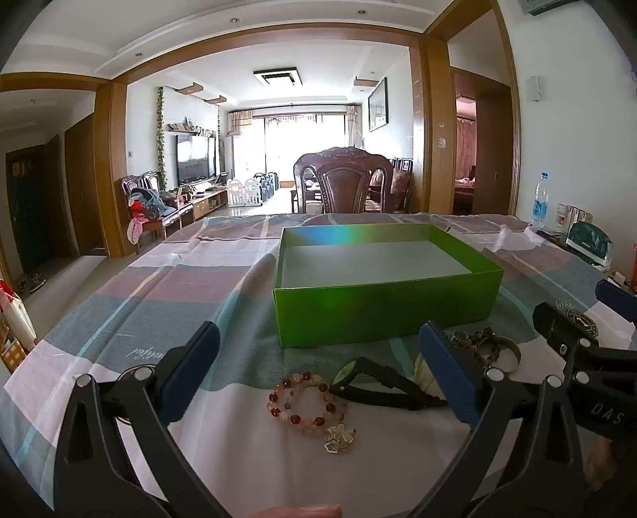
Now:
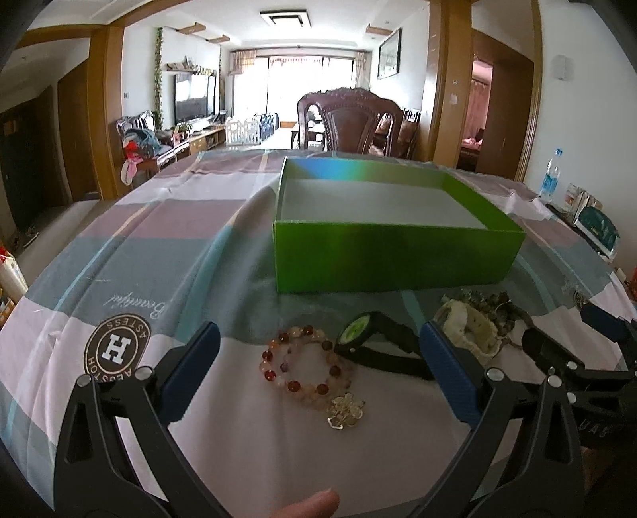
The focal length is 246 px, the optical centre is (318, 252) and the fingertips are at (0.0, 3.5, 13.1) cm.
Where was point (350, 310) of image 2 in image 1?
[343, 359]
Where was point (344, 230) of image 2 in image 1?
[337, 292]
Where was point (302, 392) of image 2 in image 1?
[303, 424]
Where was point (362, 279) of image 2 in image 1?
[355, 332]
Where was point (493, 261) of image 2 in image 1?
[477, 301]
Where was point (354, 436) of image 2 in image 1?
[348, 458]
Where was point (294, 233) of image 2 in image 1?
[292, 298]
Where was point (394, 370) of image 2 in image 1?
[382, 404]
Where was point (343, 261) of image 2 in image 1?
[335, 319]
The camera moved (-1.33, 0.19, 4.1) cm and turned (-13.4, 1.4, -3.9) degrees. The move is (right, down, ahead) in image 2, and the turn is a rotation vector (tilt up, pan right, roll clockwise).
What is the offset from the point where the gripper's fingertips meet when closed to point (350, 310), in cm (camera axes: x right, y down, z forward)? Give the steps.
Match in image 1: (343, 359)
Lens distortion: too large to triangulate
Estimated depth ≈ 20.5 cm
Right of the camera ≈ 2.7 cm
Down from the camera ≈ 5.0 cm
Offset = (right, down, depth) - fingertips = (2.7, 5.0, 20.5) - (0.0, 3.5, 13.1) = (2.7, 1.5, 7.4) cm
Is that point where the fingertips would close? no
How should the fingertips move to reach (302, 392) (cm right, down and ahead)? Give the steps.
Match in image 1: (303, 424)
Lens distortion: too large to triangulate
Estimated depth ≈ 13.7 cm
Right of the camera ≈ -1.0 cm
Down from the camera ≈ 8.8 cm
Offset = (right, down, depth) - fingertips = (-1.0, 8.8, 13.7) - (0.0, 3.5, 13.1) = (-1.0, 5.3, 0.6) cm
Is that point where the fingertips would close? no
